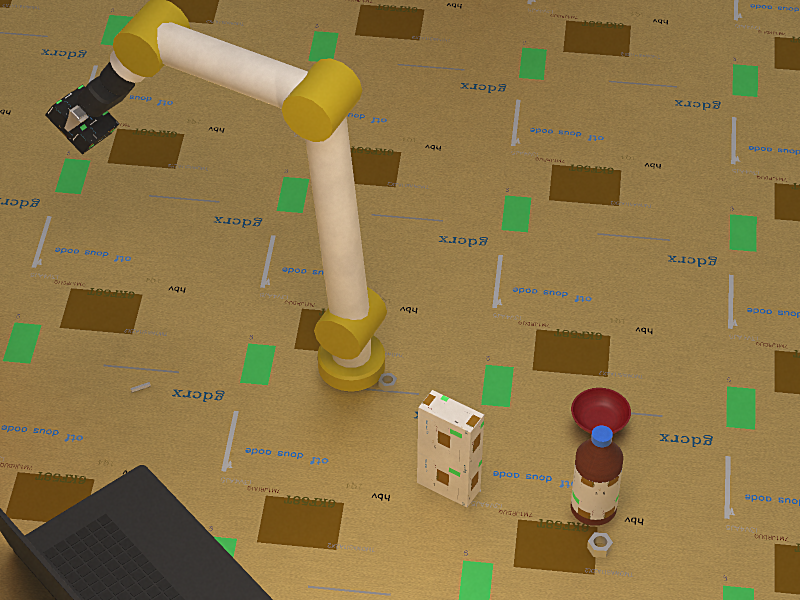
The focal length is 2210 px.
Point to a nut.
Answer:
(600, 550)

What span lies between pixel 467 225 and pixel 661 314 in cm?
37.0

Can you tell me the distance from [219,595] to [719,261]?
1.043 metres

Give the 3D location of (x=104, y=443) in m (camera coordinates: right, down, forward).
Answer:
(-0.456, 0.221, 3.401)

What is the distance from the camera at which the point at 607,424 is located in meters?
3.426

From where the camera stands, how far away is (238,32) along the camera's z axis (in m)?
4.046

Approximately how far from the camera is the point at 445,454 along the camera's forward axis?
3260 millimetres

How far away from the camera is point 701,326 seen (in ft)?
11.708

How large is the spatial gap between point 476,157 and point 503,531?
79.9 cm

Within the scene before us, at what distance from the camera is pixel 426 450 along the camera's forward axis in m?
3.280

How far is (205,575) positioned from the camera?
3.222 metres

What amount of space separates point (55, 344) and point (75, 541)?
403 mm

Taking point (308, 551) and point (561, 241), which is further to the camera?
point (561, 241)

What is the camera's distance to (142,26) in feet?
10.616

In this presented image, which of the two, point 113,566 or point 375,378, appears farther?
point 375,378

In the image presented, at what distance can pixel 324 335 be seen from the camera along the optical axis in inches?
134.13

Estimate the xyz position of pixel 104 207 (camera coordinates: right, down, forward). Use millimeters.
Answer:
(-501, -157, 3743)

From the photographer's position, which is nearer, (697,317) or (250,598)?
(250,598)
